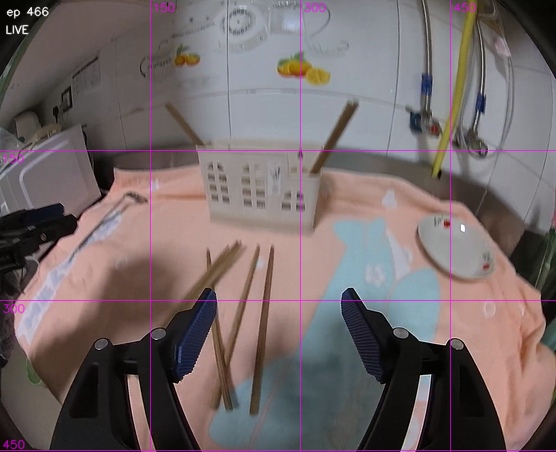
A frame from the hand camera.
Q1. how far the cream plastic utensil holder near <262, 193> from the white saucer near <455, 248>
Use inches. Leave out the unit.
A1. 15.1

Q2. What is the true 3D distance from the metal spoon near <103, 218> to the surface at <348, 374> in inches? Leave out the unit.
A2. 21.6

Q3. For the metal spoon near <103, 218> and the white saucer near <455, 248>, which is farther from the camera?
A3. metal spoon

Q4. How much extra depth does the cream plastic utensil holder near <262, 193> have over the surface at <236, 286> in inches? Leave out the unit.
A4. 1.7

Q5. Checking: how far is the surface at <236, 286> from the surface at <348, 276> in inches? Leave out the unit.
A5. 6.1

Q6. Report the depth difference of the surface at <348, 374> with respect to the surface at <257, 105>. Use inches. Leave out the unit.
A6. -7.2

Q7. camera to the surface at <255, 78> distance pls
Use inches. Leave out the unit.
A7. 12.9

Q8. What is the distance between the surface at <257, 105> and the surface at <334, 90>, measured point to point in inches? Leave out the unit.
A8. 6.0

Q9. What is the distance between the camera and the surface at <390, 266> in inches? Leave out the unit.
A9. 11.9

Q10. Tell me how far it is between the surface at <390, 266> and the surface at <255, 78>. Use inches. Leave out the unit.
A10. 16.3

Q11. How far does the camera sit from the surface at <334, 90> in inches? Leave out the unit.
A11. 12.7

